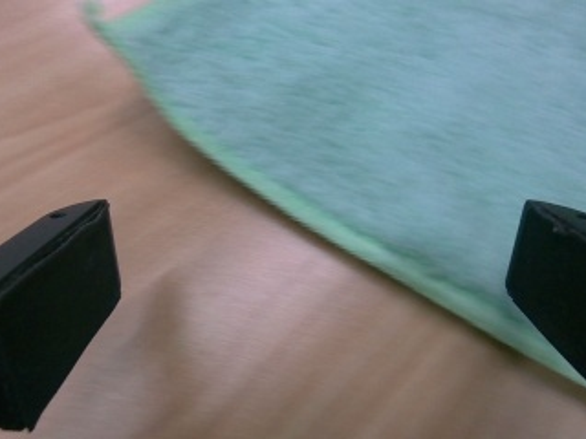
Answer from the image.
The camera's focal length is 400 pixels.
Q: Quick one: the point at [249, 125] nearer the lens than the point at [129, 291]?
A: Nope.
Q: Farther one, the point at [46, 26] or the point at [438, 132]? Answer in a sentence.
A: Comparing how far the point at [46, 26] and the point at [438, 132] are from the camera, the farther is the point at [46, 26].
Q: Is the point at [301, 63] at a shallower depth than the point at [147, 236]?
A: Nope.
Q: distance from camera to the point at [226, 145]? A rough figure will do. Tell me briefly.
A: The depth of the point at [226, 145] is 133 millimeters.
